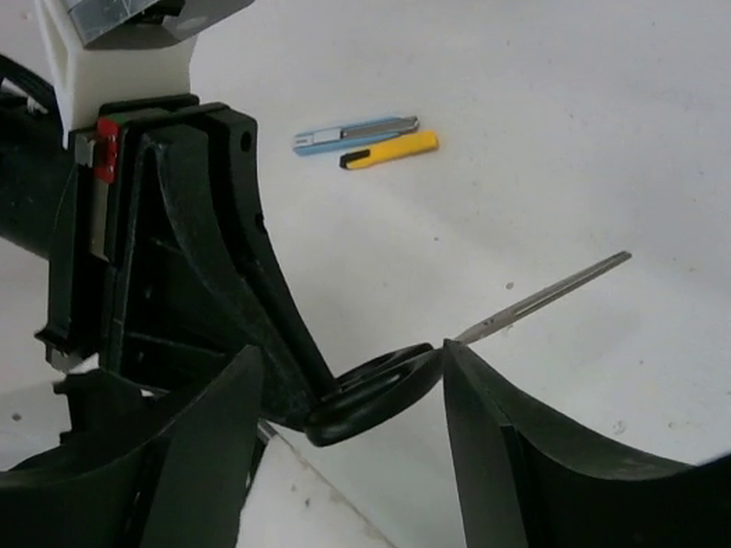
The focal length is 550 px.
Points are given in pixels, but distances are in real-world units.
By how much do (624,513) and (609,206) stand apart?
31.2 centimetres

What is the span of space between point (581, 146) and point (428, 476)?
0.797 ft

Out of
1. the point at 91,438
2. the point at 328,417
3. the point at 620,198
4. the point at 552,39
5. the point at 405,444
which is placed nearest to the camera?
the point at 91,438

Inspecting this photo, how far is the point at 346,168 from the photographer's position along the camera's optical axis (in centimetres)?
47.7

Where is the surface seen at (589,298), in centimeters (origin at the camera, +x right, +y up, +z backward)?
(13.4, -1.5, -32.5)

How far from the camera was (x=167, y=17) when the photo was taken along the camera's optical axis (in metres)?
0.162

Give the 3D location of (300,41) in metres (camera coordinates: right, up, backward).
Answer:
(-0.064, 0.230, -0.545)

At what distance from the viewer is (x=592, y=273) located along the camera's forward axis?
32.4 cm

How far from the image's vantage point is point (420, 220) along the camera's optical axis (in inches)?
16.44

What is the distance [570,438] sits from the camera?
3.18 inches

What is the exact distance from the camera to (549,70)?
0.362 metres

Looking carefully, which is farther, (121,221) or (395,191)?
(395,191)

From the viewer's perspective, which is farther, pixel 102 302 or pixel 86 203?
pixel 102 302

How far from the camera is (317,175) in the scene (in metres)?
0.501

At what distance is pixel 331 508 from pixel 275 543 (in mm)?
79

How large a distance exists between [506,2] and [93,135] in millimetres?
325

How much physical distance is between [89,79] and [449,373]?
0.139 meters

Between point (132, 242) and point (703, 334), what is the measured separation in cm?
27.7

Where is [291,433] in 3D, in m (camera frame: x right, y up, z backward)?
(-0.065, -0.140, -0.482)

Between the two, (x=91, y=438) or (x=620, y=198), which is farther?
(x=620, y=198)

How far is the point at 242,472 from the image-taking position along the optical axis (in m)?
0.126

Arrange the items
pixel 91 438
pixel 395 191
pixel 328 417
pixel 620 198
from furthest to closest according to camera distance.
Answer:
pixel 395 191 > pixel 620 198 > pixel 328 417 > pixel 91 438

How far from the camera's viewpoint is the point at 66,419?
1.448 feet
